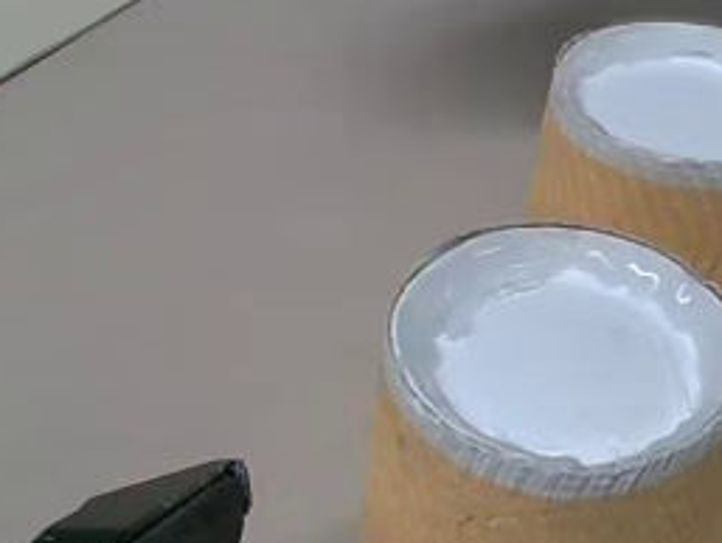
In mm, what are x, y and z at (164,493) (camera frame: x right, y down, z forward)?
(-16, 18, 91)

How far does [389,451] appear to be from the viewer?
16.4cm

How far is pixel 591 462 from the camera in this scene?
14.3 centimetres

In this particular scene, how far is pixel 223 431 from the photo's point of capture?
0.265 metres

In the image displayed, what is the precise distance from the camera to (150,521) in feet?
0.267

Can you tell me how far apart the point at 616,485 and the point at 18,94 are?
294 millimetres

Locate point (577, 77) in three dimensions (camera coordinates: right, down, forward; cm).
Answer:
(4.1, -3.7, 21.4)

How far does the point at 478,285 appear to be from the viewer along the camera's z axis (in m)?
0.168

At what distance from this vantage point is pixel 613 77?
0.218m

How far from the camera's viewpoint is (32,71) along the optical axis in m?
0.397

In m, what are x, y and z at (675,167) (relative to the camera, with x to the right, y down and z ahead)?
(0.055, -0.019, 0.194)

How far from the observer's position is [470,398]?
15.3 centimetres

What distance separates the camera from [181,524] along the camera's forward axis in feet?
0.286

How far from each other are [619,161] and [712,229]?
0.069 feet
